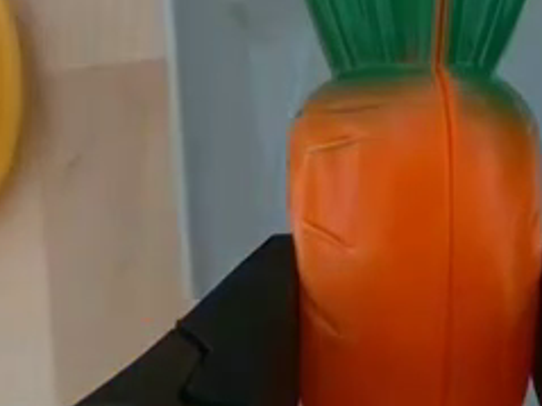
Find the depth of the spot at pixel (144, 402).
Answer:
64 mm
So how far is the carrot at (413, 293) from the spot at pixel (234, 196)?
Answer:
140 mm
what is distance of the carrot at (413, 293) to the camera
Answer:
84 mm
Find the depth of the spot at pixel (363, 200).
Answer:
86 mm
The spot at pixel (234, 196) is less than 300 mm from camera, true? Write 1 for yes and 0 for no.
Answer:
1
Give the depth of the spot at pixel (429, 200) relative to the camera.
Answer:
84 mm
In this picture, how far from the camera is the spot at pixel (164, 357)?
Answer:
73 mm
